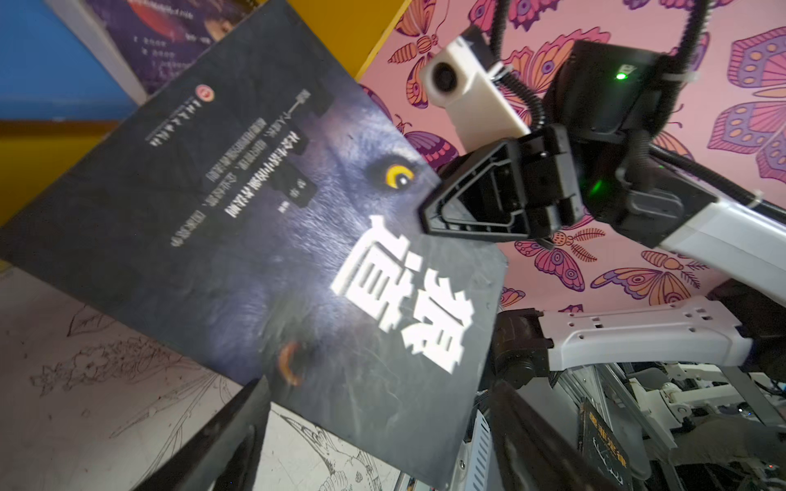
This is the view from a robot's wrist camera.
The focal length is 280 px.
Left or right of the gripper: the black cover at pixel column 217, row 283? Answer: left
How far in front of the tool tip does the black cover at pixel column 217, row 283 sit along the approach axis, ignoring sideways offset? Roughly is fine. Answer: 0.03 meters
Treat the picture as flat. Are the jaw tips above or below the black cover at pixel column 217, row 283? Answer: below
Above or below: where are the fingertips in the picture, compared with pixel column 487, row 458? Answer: above
